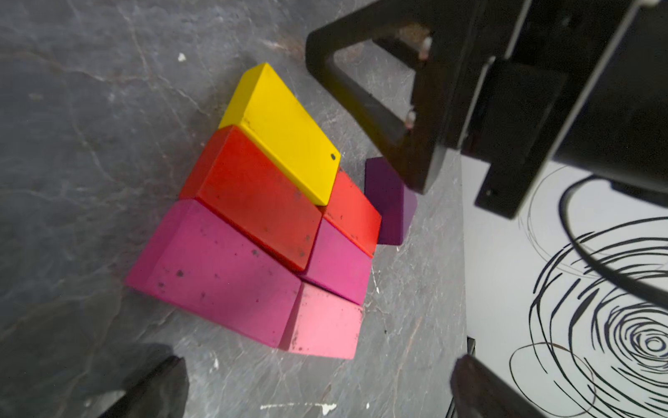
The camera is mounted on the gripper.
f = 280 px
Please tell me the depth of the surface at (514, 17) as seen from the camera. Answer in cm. It's about 7.2 cm away.
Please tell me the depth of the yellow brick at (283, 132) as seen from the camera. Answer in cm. It's about 11.7 cm away.
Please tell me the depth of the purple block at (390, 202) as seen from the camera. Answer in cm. It's about 19.2 cm away.
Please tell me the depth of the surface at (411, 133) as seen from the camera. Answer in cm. It's about 10.8 cm away.
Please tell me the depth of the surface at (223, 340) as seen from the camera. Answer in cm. It's about 10.9 cm away.
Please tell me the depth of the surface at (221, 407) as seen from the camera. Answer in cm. It's about 10.8 cm away.
